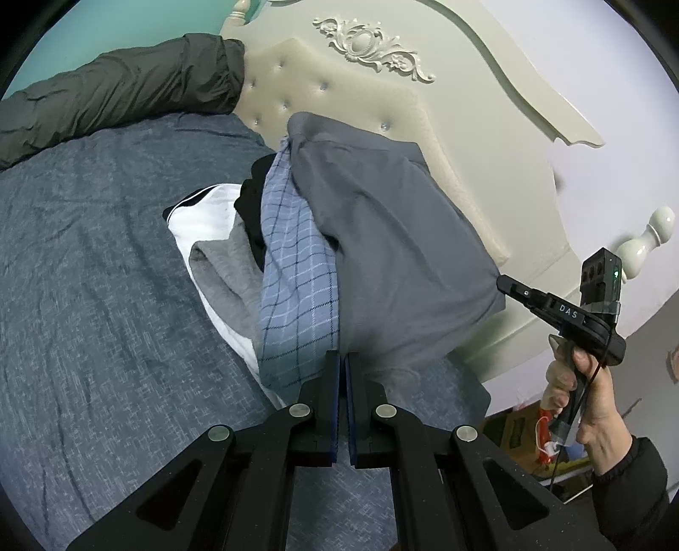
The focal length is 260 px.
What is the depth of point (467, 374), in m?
0.485
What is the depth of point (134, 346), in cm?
26.9
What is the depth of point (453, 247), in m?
0.210
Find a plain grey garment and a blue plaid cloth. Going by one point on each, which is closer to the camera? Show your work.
Plain grey garment: pixel (416, 272), depth ≈ 16.5 cm
Blue plaid cloth: pixel (300, 304), depth ≈ 12.6 cm
Compare the depths: 12.6 < 16.5
Closer to the camera: blue plaid cloth
